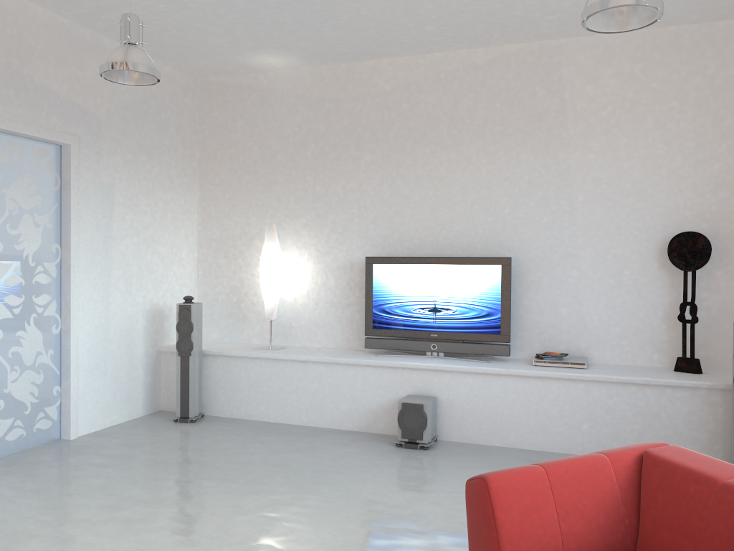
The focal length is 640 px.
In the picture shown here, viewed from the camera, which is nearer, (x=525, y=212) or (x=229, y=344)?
(x=525, y=212)

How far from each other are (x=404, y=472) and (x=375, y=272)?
80.2 inches

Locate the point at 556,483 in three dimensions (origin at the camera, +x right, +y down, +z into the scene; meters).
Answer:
(0.74, 0.81, 2.48)

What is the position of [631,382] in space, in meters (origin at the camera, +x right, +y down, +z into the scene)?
(2.02, 0.81, 4.85)

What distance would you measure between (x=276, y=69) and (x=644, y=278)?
13.5ft

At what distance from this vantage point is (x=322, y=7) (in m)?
4.98

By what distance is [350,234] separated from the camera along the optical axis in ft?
20.8

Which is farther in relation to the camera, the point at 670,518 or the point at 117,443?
the point at 117,443

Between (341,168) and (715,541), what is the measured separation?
486 cm

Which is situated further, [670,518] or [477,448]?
[477,448]

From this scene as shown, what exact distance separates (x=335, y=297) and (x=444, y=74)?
2391 millimetres

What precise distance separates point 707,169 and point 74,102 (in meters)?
5.29

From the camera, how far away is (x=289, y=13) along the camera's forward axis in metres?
5.11

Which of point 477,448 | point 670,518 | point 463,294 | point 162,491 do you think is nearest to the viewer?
point 670,518

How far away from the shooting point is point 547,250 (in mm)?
5682

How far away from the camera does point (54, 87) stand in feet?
16.9

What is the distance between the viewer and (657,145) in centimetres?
536

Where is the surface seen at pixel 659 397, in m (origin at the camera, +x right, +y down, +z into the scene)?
(2.22, 0.93, 4.82)

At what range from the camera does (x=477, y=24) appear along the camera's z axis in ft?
17.4

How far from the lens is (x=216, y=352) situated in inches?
242

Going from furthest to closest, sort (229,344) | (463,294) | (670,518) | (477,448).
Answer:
(229,344), (463,294), (477,448), (670,518)

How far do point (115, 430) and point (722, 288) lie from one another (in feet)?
17.4

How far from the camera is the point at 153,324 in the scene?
6.33m
